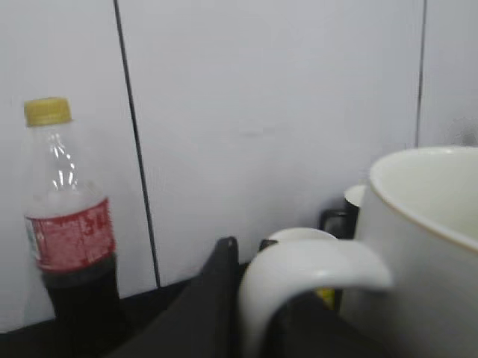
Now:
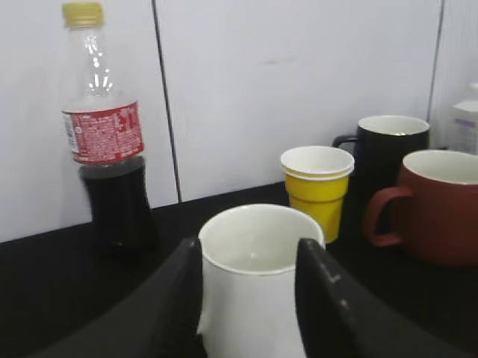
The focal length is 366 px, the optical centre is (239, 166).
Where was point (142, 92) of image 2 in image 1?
[115, 176]
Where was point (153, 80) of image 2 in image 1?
[128, 164]
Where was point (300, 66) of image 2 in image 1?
[283, 139]
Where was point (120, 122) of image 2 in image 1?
[87, 225]
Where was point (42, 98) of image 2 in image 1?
[4, 191]
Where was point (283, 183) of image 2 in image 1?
hidden
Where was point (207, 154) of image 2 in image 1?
[187, 235]
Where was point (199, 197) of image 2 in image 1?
[179, 281]
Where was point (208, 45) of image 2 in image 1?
[186, 125]
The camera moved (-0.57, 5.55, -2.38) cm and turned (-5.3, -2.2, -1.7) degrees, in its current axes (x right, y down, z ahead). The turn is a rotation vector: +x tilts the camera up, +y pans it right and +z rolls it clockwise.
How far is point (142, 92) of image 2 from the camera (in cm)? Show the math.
In image 1: (115, 176)
Lens distortion: small
Corrected for the turn = (115, 176) rotated by (5.3, 2.2, 1.7) degrees = (130, 139)
Parallax in y = 139 - 92 = 47 px
Pixels from centre = 139 - 166 = -27 px
Depth = (focal length * move down - pixels from centre * move ahead) / parallax = (366 * 5.55 - (-27) * (-2.38)) / 47 = (2031.3 - 64.26) / 47 = 1967.04 / 47 = 41.9 cm
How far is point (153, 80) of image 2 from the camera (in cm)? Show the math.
In image 1: (128, 164)
Lens distortion: small
Corrected for the turn = (128, 164) rotated by (5.3, 2.2, 1.7) degrees = (143, 127)
Parallax in y = 127 - 80 = 47 px
Pixels from centre = 127 - 166 = -39 px
Depth = (focal length * move down - pixels from centre * move ahead) / parallax = (366 * 5.55 - (-39) * (-2.38)) / 47 = (2031.3 - 92.82) / 47 = 1938.48 / 47 = 41.2 cm
